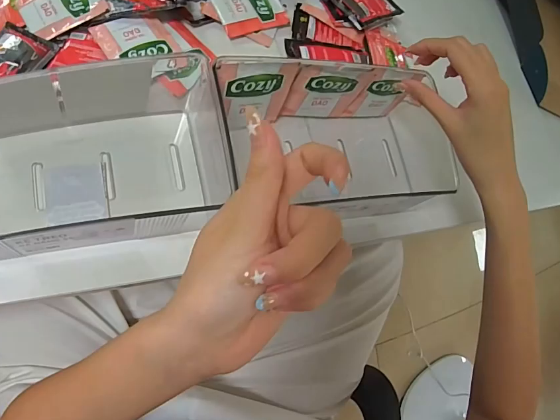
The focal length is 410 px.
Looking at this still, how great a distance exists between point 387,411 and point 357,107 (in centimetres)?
38.7

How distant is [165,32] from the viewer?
336 mm

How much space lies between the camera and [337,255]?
7.25 inches

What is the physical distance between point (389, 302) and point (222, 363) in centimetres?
37.9

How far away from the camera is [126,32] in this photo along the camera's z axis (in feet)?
1.048

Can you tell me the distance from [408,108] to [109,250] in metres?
0.341

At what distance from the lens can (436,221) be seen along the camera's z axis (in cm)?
39.9

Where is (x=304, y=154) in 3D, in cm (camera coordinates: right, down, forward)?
(1.3, -2.7, 19.6)

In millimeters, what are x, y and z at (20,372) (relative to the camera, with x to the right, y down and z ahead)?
(-286, 185, 364)

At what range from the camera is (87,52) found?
306mm

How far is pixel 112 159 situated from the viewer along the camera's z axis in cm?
29.3

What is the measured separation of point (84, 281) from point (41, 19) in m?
0.243

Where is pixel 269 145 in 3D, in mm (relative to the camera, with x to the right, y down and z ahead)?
(-4, -28, 176)

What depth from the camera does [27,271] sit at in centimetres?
24.6

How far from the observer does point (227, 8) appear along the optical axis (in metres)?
0.361

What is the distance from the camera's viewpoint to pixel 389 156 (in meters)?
0.393
